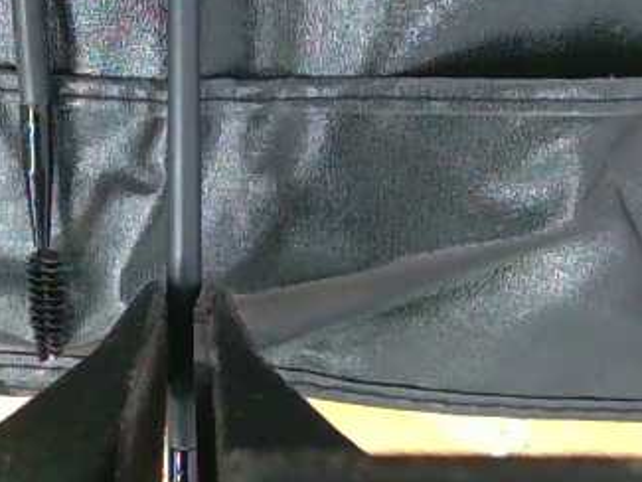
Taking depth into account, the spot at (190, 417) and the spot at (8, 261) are 9 cm apart.
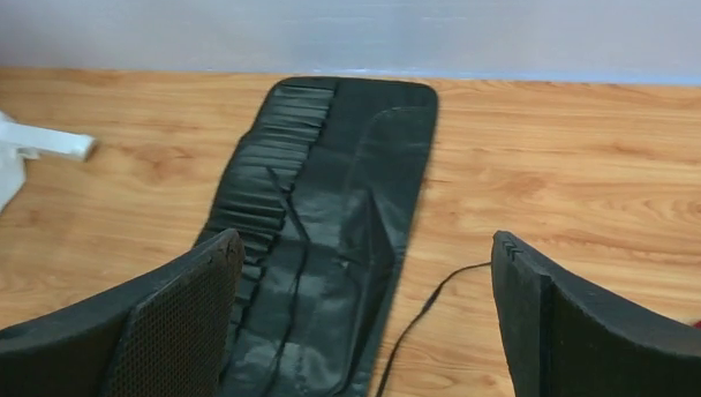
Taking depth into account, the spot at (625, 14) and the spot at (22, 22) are 75 cm apart.
